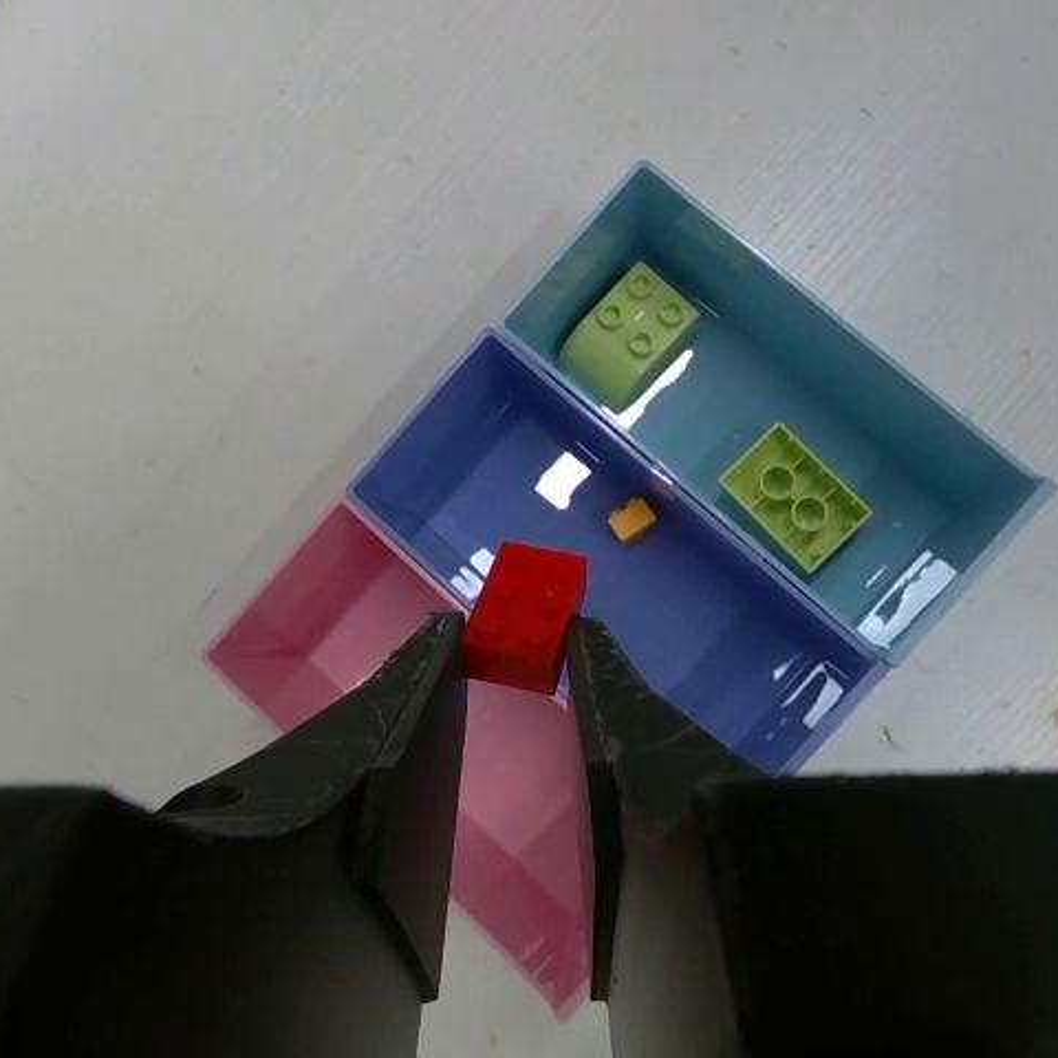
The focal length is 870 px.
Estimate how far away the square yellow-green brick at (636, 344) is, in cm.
32.7
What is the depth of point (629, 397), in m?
0.338
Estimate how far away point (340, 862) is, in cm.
7.0
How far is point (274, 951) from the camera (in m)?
0.058
